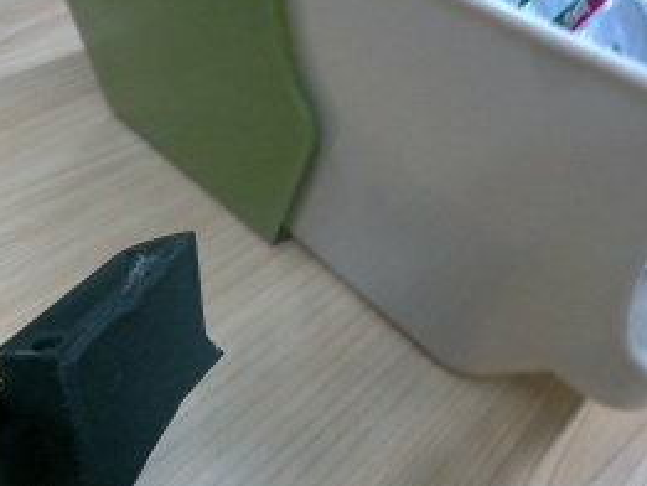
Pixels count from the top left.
does the spot at (241, 174) sit further than 100 millimeters away from the lens
True or false? -> true
Tell me how far into the scene the spot at (276, 179) sits, measured from the camera. -> 166 millimeters
Estimate how far from the lens the spot at (53, 189) is. -> 228 millimeters
What's the depth to the spot at (499, 378)? -> 162 millimeters
depth from camera for the spot at (573, 83) -> 77 millimeters
In this picture, how far from the camera is the spot at (137, 18)? -> 180 millimeters
Give me the range from the camera to the spot at (509, 120). -> 91 millimeters
What's the distance between the spot at (241, 174) and the spot at (573, 83)? -> 126 millimeters
